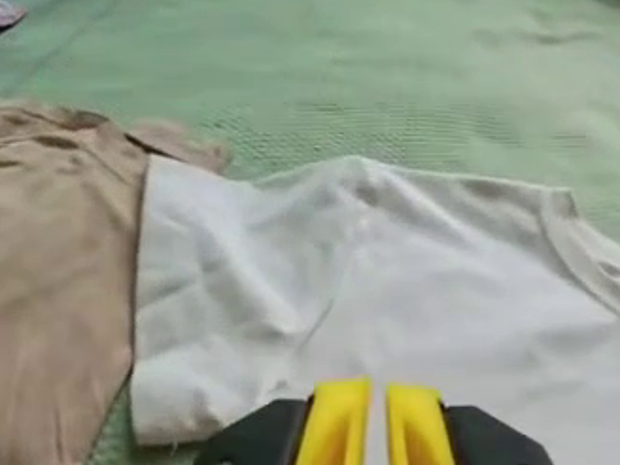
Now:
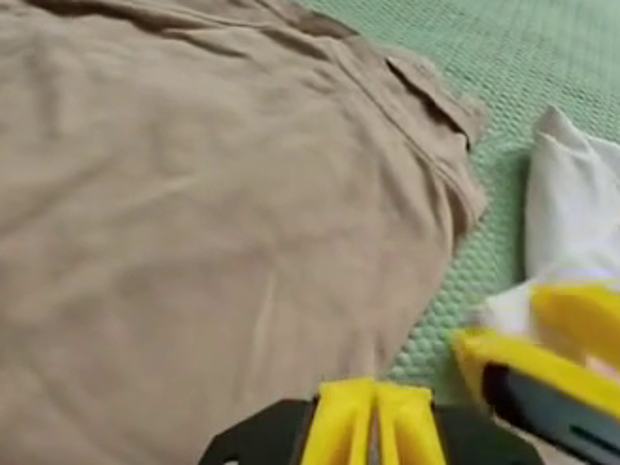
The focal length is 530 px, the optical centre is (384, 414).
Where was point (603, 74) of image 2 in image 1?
[364, 84]
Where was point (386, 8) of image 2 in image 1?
[158, 88]
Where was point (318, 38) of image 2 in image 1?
[76, 133]
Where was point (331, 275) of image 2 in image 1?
[73, 305]
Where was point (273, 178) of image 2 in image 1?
[29, 247]
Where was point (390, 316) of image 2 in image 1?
[124, 325]
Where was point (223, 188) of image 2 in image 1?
out of view
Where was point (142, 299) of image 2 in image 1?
out of view
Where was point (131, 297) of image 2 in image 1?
out of view
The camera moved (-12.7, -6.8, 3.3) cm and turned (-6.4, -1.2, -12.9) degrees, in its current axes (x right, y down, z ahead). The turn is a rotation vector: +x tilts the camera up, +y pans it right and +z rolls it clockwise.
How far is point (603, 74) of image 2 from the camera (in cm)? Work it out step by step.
Same point in image 1: (364, 84)
Lens distortion: too large to triangulate
Depth ≈ 39.3 cm
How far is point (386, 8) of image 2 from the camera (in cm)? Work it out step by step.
Same point in image 1: (158, 88)
Lens distortion: too large to triangulate
Depth ≈ 34.8 cm
